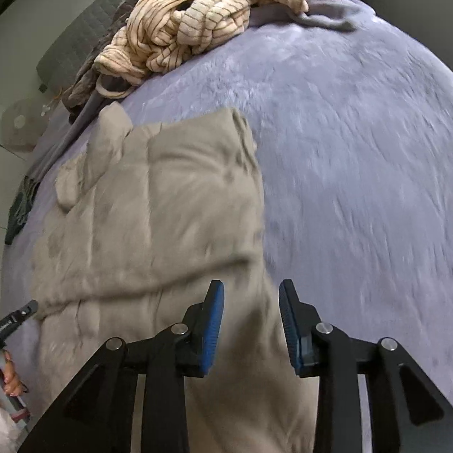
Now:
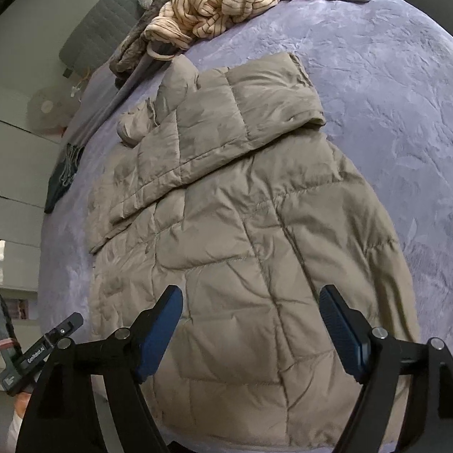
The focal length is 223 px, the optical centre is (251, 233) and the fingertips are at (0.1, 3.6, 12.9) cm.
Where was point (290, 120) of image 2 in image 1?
[206, 249]
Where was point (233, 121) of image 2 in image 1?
[138, 234]
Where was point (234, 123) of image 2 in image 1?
[139, 238]
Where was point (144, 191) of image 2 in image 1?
[65, 287]
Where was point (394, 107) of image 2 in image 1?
[378, 213]
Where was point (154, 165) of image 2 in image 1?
[71, 260]
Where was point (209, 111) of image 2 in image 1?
[117, 208]
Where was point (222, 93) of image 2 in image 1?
[137, 177]
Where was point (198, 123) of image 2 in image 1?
[106, 223]
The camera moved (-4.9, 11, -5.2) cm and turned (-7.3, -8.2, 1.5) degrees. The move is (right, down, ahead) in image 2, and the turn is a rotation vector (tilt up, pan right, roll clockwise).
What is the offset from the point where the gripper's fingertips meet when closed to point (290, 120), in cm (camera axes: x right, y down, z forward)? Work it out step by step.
Same point in image 1: (206, 249)
Lens distortion: too large to triangulate
Depth by eye: about 20.4 cm
Right of the camera: about 4.0 cm
Down from the camera: about -11.5 cm
Offset = (right, down, depth) - fingertips = (4.0, -11.5, 20.4) - (0.1, 3.6, 12.9) = (3.9, -15.1, 7.5) cm
Between the fingers? no
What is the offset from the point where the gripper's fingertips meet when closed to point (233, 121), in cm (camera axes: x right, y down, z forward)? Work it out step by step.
Same point in image 1: (138, 234)
Lens distortion: too large to triangulate
Depth by eye: about 23.4 cm
Right of the camera: about -2.0 cm
Down from the camera: about -12.9 cm
Offset = (right, down, depth) - fingertips = (-2.0, -12.9, 23.4) - (0.1, 3.6, 12.9) = (-2.1, -16.5, 10.5) cm
Between the fingers? no
